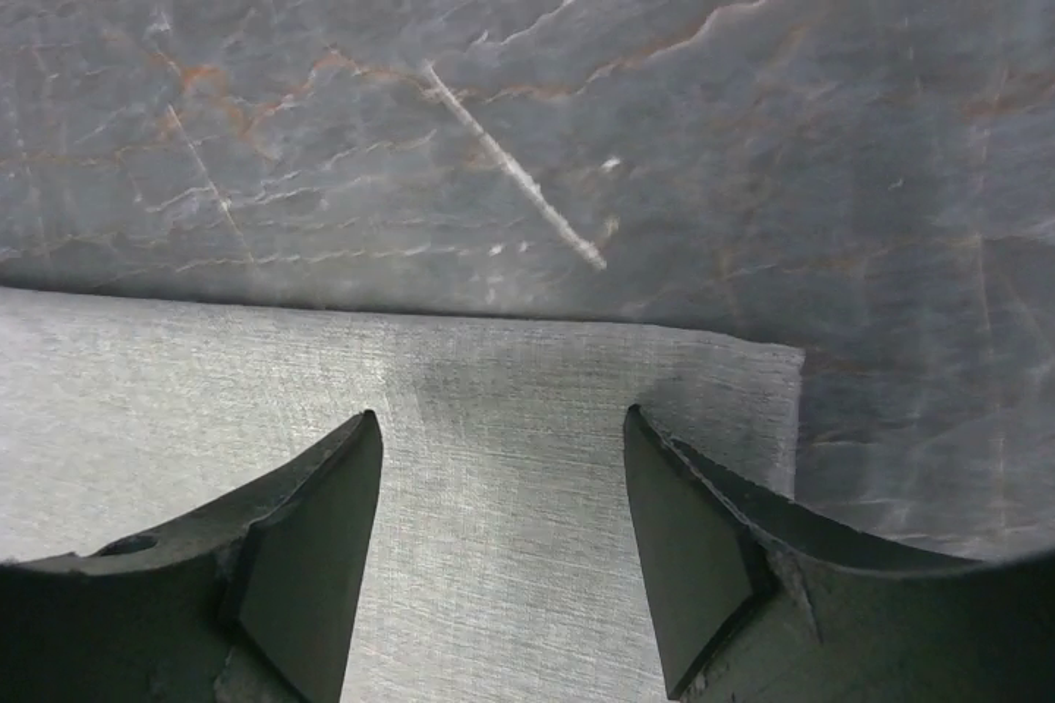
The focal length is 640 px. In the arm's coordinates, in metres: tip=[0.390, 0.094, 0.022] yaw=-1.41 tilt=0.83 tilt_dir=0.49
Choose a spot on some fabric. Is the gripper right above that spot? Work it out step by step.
Fabric: at (91, 410)
Spot straight below the gripper: (523, 411)
Error right in the picture ≈ -0.161 m
Error up in the picture ≈ -0.011 m
Picture right, in the arm's axes = (cos(yaw), sin(yaw)) = (cos(-1.41), sin(-1.41)) = (0.160, -0.987)
Picture up, in the arm's axes = (-sin(yaw), cos(yaw)) = (0.987, 0.160)
Move = error right × picture right + error up × picture up = -0.161 × (0.160, -0.987) + (-0.011) × (0.987, 0.160) = (-0.037, 0.157) m
Goal = tip + move = (0.390, 0.094) + (-0.037, 0.157) = (0.353, 0.251) m
Distance to move = √((-0.037)² + 0.157²) = 0.161 m
Lined up (within 0.02 m)? 0.161 ≥ 0.02, so no
